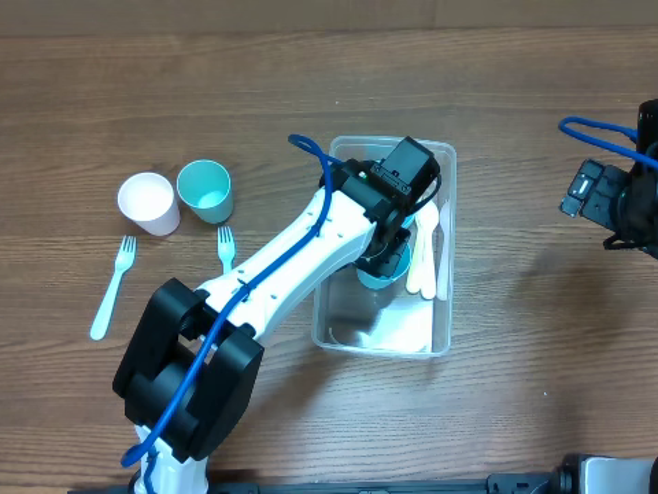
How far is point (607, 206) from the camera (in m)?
0.706
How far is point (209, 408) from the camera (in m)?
0.458
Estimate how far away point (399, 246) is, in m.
0.769
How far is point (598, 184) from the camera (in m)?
0.709
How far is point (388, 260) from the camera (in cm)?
76.5
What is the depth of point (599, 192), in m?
0.709
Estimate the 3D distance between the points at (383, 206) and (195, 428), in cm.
25.2
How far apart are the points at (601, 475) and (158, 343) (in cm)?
46.9
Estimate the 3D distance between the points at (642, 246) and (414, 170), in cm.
27.8
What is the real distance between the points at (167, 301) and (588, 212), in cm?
48.4
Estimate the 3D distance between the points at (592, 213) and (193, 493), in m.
0.532
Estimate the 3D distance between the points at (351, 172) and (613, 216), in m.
0.306
